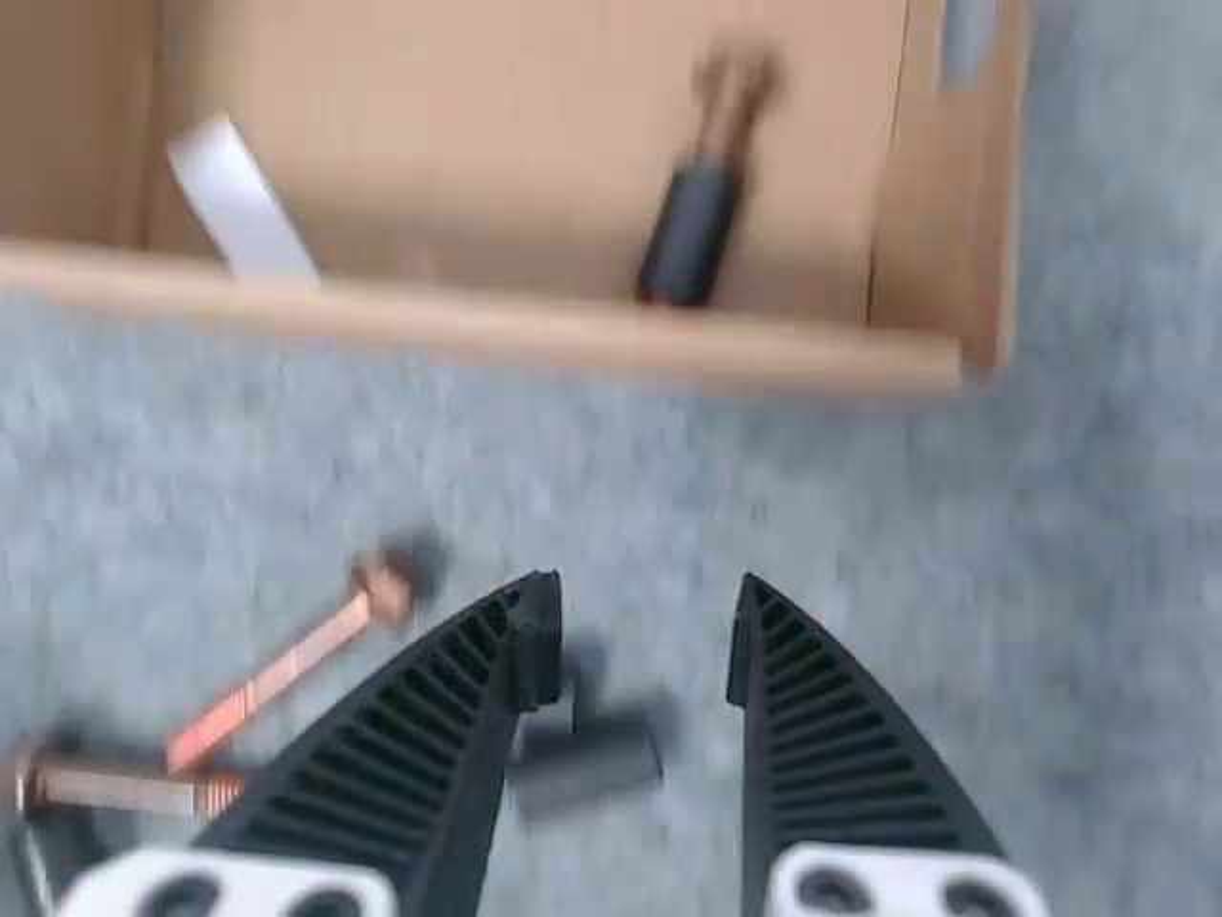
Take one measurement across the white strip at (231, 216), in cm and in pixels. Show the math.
Real span ≈ 1.9 cm
Opposite edges: (207, 231), (274, 192)
Span in pixels = √((274 - 207)² + (231 - 192)²) = 78 px
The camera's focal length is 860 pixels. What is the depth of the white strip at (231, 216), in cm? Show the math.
Distance = focal length × real span / span in pixels = 860 × 1.9 / 78 = 20.9 cm
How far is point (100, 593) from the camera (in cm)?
21.5
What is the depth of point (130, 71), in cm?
21.4
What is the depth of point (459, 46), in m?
0.216
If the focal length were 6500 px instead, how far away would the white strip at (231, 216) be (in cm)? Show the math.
Distance = focal length × real span / span in pixels = 6500 × 1.9 / 78 = 158.3 cm
